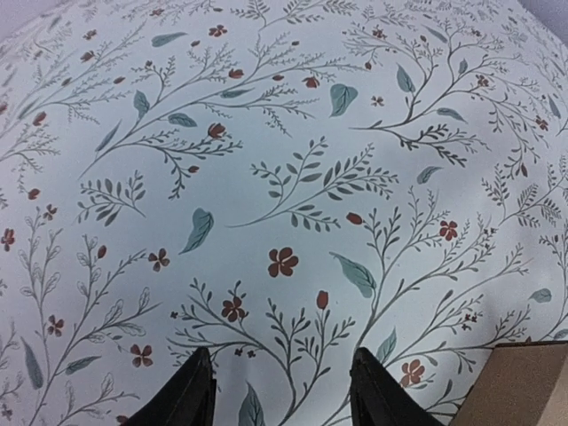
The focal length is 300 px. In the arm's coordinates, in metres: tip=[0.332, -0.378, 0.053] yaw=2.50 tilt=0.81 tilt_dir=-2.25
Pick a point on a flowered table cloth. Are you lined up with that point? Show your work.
Flowered table cloth: pixel (279, 185)
Spot straight below the gripper: (278, 350)
Offset right in the picture ~ 0.000 m
Offset up in the picture ~ 0.091 m
Picture right, in the arm's axes = (cos(yaw), sin(yaw)) = (cos(2.50), sin(2.50)) = (-0.801, 0.598)
Picture up, in the arm's axes = (-sin(yaw), cos(yaw)) = (-0.598, -0.801)
Move = offset right * picture right + offset up * picture up = 0.000 * (-0.801, 0.598) + 0.091 * (-0.598, -0.801) = (-0.054, -0.073) m
New position = tip + move = (0.332, -0.378) + (-0.054, -0.073) = (0.278, -0.451) m
Length of the move = sqrt((-0.054)**2 + (-0.073)**2) = 0.091 m
Lined up (within 0.02 m)? 0.091 >= 0.02, so no
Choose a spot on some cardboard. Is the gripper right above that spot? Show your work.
Cardboard: pixel (501, 390)
Spot straight below the gripper: (278, 350)
Offset right in the picture ~ 0.114 m
Offset up in the picture ~ -0.034 m
Picture right, in the arm's axes = (cos(yaw), sin(yaw)) = (cos(2.50), sin(2.50)) = (-0.801, 0.598)
Picture up, in the arm's axes = (-sin(yaw), cos(yaw)) = (-0.598, -0.801)
Move = offset right * picture right + offset up * picture up = 0.114 * (-0.801, 0.598) + (-0.034) * (-0.598, -0.801) = (-0.071, 0.095) m
New position = tip + move = (0.332, -0.378) + (-0.071, 0.095) = (0.261, -0.283) m
Length of the move = sqrt((-0.071)**2 + 0.095**2) = 0.119 m
Lined up (within 0.02 m)? 0.119 >= 0.02, so no
